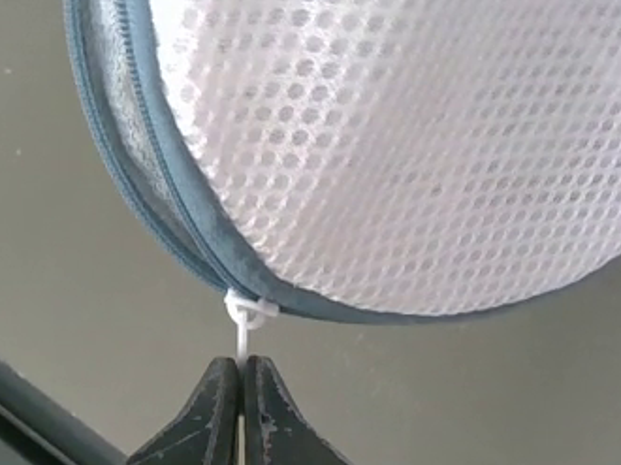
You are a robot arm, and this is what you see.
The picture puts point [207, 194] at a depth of one hundred twenty-eight millimetres.
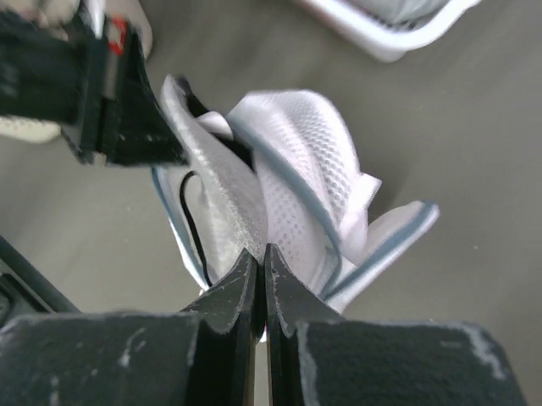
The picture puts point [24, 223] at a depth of four hundred fifty-three millimetres.
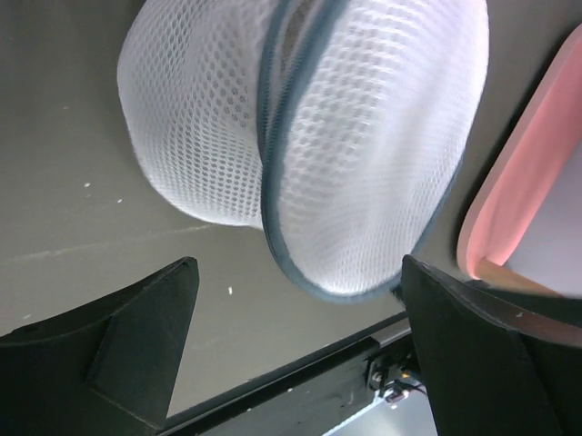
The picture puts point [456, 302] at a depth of ninety-four millimetres.
